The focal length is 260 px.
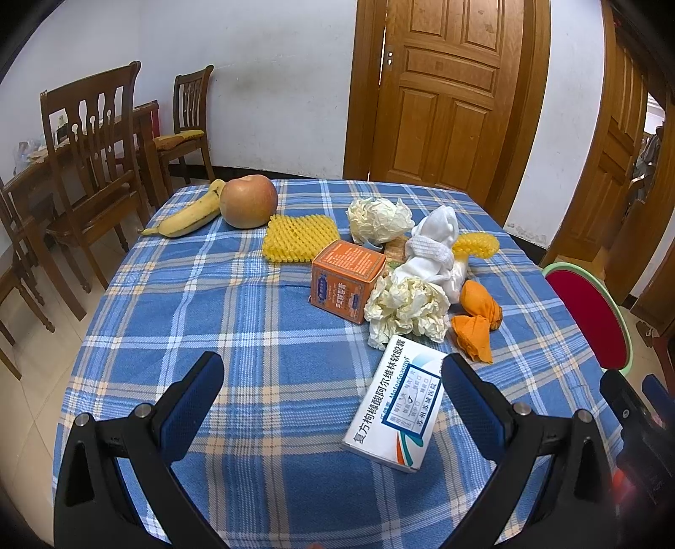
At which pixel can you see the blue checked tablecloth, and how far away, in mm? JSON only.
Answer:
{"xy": [253, 321], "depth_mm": 205}

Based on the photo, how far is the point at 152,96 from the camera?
128.8 centimetres

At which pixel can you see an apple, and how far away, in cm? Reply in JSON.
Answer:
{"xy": [249, 200], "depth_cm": 26.7}

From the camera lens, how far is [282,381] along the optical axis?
0.554ft

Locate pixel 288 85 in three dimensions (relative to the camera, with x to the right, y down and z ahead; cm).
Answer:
(-25.7, -109.5, 114.6)

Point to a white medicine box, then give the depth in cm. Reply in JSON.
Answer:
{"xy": [395, 405], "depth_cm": 14.4}

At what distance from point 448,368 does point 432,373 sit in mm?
67

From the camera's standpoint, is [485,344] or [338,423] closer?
[338,423]

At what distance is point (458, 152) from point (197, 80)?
5.683ft

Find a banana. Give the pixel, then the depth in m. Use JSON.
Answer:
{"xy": [188, 215], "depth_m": 0.276}

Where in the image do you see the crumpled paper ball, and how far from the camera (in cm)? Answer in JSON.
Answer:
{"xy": [406, 305], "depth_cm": 17.6}

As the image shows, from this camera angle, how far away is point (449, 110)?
1133mm

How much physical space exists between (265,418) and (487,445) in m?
0.134

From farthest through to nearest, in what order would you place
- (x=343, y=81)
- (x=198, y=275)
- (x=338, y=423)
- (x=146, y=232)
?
(x=343, y=81) > (x=146, y=232) > (x=198, y=275) > (x=338, y=423)

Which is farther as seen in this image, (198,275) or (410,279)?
(198,275)

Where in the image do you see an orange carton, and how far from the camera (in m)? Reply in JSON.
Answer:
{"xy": [348, 280], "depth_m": 0.187}

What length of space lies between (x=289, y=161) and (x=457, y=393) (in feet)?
5.377

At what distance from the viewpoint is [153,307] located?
0.203m

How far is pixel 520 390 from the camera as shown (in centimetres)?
16.4

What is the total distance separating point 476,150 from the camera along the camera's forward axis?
3.967 ft

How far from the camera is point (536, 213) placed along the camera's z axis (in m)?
1.079

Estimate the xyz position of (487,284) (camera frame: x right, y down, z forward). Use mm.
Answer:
(175, 5, 259)

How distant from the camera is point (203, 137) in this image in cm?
136.5
